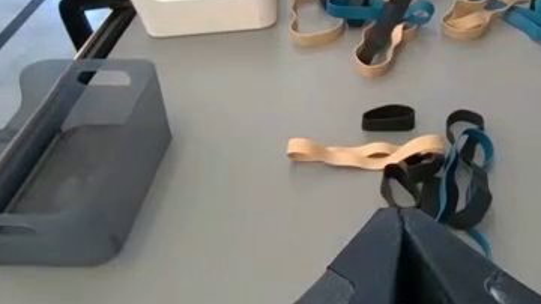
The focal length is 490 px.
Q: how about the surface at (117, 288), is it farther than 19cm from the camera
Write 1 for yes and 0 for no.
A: 1
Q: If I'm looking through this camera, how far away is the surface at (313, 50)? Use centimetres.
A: 61.8cm.
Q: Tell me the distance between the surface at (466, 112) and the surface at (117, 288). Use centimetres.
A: 36.3cm.
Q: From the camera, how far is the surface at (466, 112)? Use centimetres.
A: 48.2cm.
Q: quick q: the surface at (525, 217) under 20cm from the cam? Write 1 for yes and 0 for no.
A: 0
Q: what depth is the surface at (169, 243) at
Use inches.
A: 17.3in.
